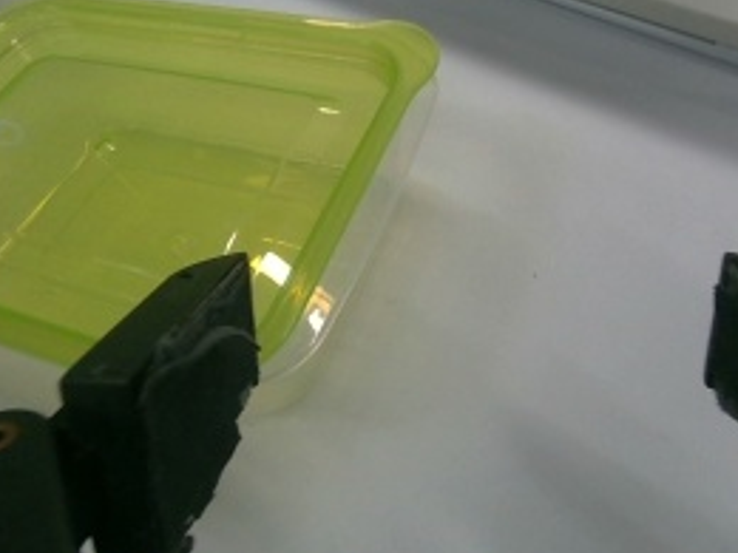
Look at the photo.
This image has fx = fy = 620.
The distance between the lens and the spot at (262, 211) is 201 mm.
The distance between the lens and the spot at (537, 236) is 180 mm.
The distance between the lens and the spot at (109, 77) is 237 mm.
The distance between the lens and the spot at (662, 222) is 173 mm.
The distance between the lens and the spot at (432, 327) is 172 mm.
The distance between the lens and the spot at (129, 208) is 214 mm.
